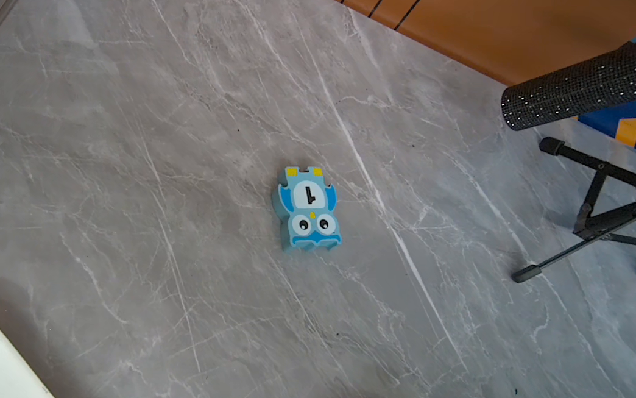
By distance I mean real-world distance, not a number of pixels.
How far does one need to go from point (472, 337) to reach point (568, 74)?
22.0 cm

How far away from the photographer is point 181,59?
0.388 meters

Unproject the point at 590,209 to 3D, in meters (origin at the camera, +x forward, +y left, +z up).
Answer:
(0.495, -0.259, -0.013)

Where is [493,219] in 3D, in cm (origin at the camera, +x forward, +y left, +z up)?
(47.6, -16.8, -2.1)

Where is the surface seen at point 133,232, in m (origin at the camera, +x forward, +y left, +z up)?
(0.307, 0.149, -0.025)

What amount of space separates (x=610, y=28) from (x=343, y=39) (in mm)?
272

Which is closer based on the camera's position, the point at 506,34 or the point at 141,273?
the point at 141,273

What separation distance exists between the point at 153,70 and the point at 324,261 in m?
0.230

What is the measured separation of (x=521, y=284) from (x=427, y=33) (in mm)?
290

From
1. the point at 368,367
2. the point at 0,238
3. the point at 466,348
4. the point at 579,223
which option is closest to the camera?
the point at 0,238

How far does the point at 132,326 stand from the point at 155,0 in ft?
0.998

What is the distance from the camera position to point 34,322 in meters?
0.250

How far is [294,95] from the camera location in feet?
1.408

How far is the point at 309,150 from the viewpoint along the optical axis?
41.1 centimetres

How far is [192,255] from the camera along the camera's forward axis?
1.057 feet

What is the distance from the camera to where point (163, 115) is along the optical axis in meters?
0.357

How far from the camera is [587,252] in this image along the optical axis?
1.681 ft

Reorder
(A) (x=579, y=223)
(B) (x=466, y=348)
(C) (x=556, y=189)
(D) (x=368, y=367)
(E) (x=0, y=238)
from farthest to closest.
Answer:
(C) (x=556, y=189), (A) (x=579, y=223), (B) (x=466, y=348), (D) (x=368, y=367), (E) (x=0, y=238)

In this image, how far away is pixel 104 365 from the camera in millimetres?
262

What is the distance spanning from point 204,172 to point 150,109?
7.4cm

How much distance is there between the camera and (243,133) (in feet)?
1.268

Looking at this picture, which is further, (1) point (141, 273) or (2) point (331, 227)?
(2) point (331, 227)
